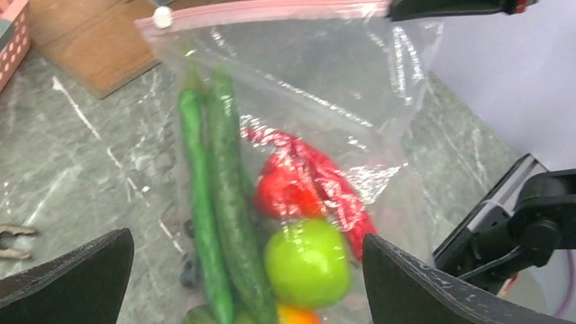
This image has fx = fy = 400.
For the next grasp on the green apple, shift left or shift right? right
Approach-axis distance from fingertips to the long green pepper at pixel (191, 99), please. [cm] approximately 18.6 cm
Lateral shift needed to align the end effector with the bag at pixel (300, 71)? [cm] 3.3 cm to the right
Please report the left/right offset of the long green pepper at pixel (191, 99) from the gripper. [cm] 5.5 cm to the left
